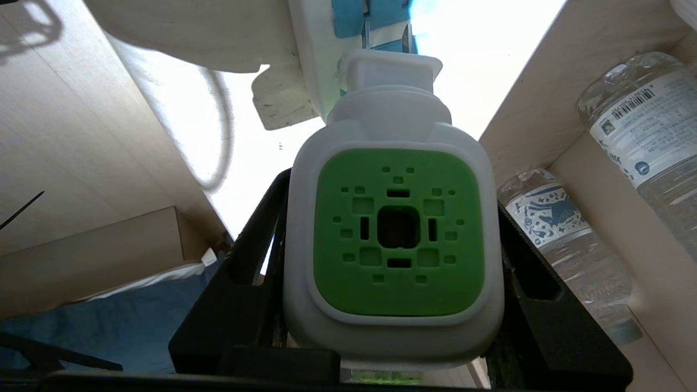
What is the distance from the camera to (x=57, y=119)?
95.0 centimetres

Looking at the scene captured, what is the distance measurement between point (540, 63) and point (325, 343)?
221 mm

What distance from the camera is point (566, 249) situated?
34.8 cm

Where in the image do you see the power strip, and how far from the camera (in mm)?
(322, 66), 147 mm

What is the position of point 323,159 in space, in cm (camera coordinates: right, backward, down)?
(-0.6, -8.5, -0.9)

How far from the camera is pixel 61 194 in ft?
3.919

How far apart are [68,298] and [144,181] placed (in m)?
0.531

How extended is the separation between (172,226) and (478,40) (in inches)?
58.68

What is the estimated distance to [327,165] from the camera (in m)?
0.084

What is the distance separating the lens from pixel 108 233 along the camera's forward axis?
4.601ft

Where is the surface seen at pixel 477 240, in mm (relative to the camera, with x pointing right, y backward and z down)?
(29, -80, 10)

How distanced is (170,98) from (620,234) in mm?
370

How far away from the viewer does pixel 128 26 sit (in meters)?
0.120

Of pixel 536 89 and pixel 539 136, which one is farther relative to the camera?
pixel 539 136

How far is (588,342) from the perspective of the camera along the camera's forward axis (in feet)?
0.225

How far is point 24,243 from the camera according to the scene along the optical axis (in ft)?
4.444

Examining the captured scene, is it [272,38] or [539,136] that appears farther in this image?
[539,136]

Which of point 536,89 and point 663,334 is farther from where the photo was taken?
point 663,334
